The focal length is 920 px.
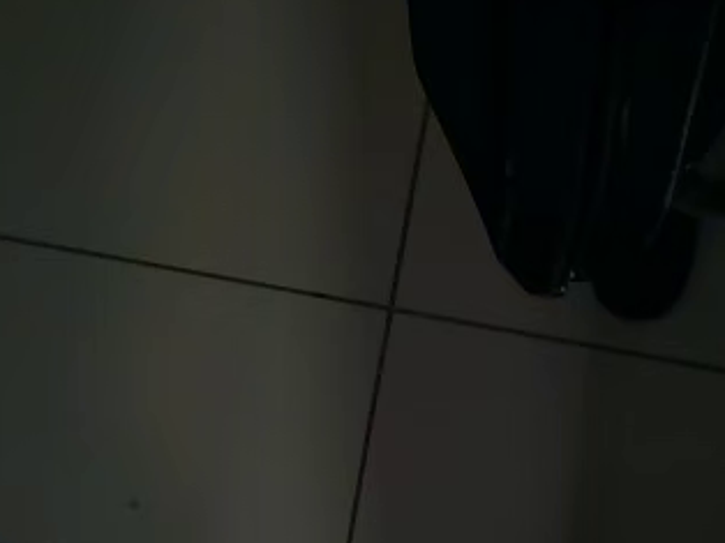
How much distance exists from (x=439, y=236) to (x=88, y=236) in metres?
0.30

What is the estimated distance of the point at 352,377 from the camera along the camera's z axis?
0.72 m

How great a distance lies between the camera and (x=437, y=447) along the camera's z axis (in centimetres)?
69.8

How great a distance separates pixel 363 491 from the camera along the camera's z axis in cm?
71.1

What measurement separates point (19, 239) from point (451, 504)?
16.78 inches

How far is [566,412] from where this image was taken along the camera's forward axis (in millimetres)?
673

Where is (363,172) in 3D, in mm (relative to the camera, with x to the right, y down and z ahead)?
(4, -76, 731)

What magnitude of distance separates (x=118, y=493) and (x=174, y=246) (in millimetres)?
210

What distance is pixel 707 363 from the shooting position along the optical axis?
0.65 meters

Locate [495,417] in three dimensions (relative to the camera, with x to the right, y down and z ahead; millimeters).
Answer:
(104, 112, 687)

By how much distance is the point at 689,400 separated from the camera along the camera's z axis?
0.65 metres

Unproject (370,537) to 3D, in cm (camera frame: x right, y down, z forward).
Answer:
(0.7, 21.1, 70.6)

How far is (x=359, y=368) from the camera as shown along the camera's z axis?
72.0cm

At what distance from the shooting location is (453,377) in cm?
69.9

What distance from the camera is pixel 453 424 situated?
0.70 metres

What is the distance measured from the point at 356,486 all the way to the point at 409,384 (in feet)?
0.30

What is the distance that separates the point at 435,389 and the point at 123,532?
291mm

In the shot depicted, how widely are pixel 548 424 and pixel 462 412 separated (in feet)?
0.22
